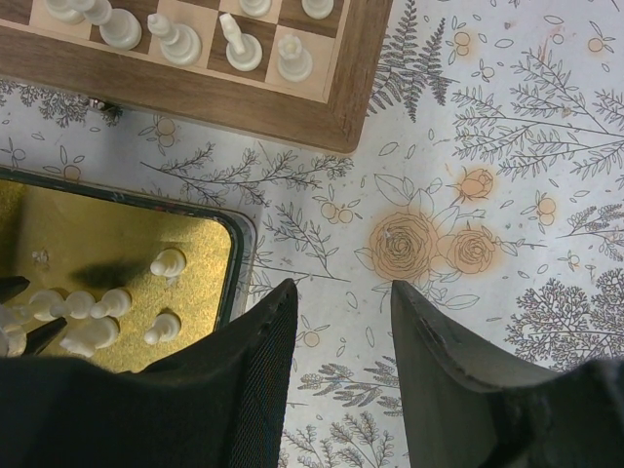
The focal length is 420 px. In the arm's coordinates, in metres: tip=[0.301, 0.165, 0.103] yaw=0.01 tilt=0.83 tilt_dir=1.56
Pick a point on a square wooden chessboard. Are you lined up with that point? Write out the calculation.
Square wooden chessboard: at (3, 38)
Where the gripper would land if it went straight down: (344, 262)
Error right in the image ≈ -0.173 m
Error up in the image ≈ 0.119 m
Image right, in the arm's axes = (cos(yaw), sin(yaw)) = (cos(0.01), sin(0.01)) = (1.000, 0.010)
Image up, in the arm's axes = (-sin(yaw), cos(yaw)) = (-0.010, 1.000)
Move = error right × image right + error up × image up = -0.173 × (1.000, 0.010) + 0.119 × (-0.010, 1.000) = (-0.174, 0.117) m
Goal = tip + move = (0.301, 0.165) + (-0.174, 0.117) = (0.127, 0.282) m
Length of the move = √((-0.174)² + 0.117²) = 0.210 m
Lined up (within 0.02 m)? 0.210 ≥ 0.02, so no
